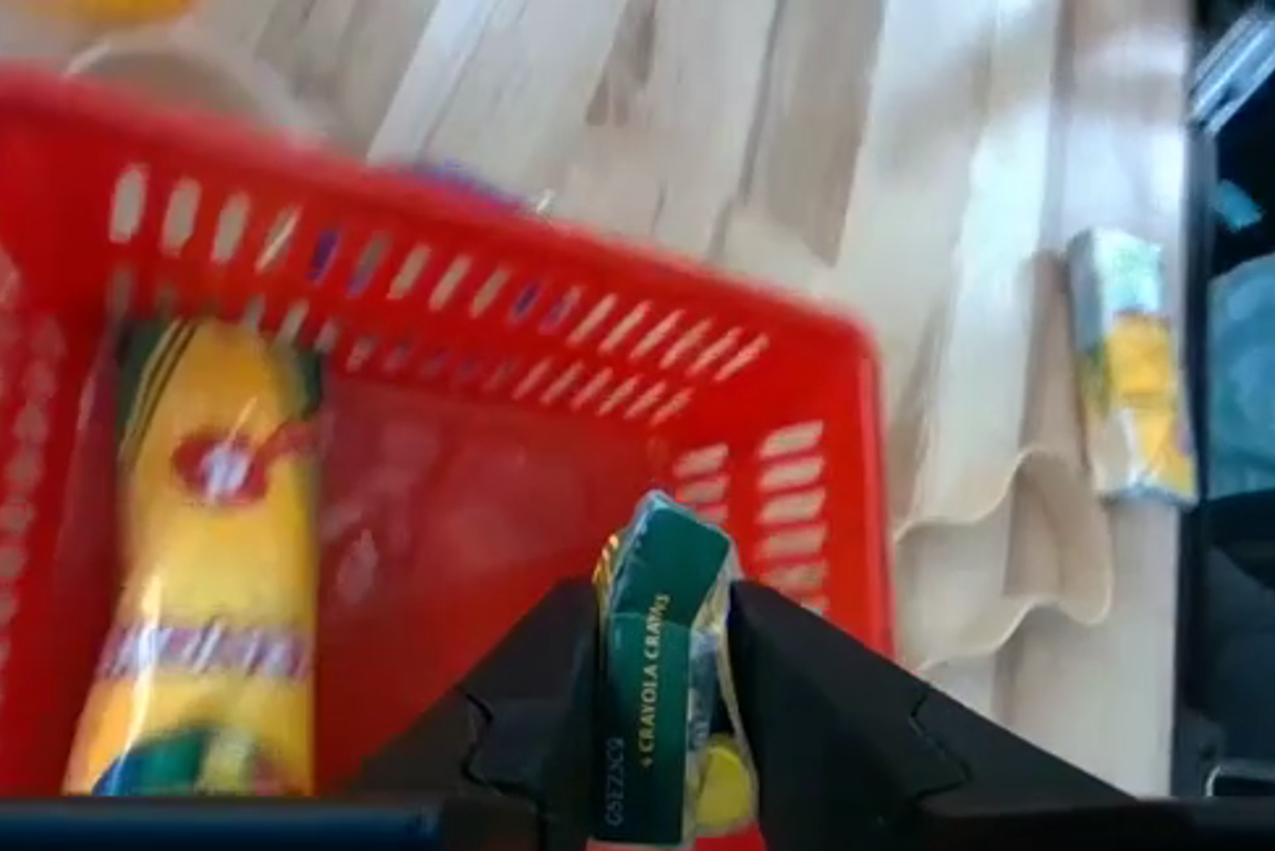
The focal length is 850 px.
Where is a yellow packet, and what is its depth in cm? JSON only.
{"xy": [200, 703], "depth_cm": 11.1}
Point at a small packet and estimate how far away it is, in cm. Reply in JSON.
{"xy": [1132, 380], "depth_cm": 28.5}
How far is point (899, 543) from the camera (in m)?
0.242
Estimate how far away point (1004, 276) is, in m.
0.293
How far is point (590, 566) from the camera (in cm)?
18.9
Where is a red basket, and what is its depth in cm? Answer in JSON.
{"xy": [566, 375], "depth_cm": 17.5}
